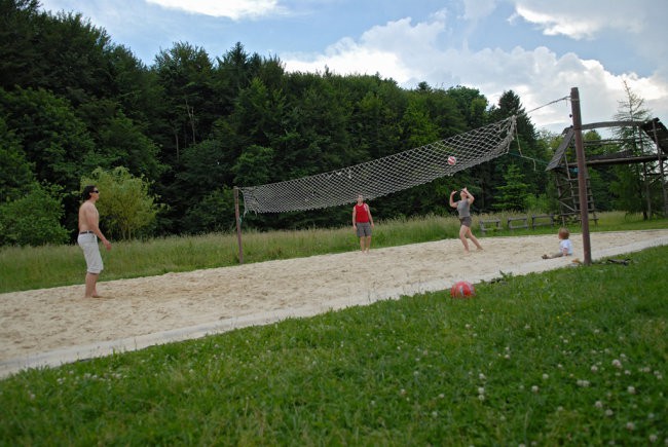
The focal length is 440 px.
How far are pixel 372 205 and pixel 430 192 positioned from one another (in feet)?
18.3

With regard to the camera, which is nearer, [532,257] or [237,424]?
[237,424]

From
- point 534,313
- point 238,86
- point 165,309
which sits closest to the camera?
point 534,313

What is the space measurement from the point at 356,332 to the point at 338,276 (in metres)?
4.20

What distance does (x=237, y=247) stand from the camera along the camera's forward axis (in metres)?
13.6

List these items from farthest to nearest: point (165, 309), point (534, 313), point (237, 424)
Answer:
1. point (165, 309)
2. point (534, 313)
3. point (237, 424)

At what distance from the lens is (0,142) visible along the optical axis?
896 inches

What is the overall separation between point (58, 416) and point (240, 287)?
507 centimetres

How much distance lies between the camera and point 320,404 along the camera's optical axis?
2.71 m

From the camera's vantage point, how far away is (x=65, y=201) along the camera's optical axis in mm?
26547

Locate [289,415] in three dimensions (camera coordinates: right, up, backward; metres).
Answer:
(-0.26, -1.13, -2.57)

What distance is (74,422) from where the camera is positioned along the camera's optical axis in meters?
2.58

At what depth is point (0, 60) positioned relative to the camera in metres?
25.2

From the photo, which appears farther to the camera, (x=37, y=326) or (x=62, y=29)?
(x=62, y=29)

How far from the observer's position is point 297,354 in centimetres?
354

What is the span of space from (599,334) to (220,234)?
49.3 feet

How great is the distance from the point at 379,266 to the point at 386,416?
6.75 metres

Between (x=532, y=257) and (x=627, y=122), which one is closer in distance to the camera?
(x=532, y=257)

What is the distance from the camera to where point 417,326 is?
3.93 m

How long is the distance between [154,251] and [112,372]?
10293 millimetres

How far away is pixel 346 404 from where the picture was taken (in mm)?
2654

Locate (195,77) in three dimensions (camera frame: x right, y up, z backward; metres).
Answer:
(-11.22, 11.84, -35.53)

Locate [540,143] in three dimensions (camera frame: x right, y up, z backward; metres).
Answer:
(25.00, 9.73, -53.12)
